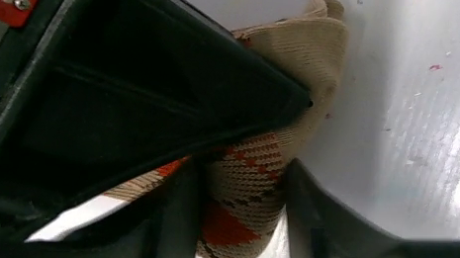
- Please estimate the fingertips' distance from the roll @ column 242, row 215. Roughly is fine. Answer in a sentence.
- The gap from the gripper tips to the roll @ column 242, row 215 is around 2 cm.
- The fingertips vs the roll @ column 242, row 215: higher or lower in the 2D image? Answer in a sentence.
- The fingertips are higher in the 2D image.
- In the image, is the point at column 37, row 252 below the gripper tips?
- Yes.
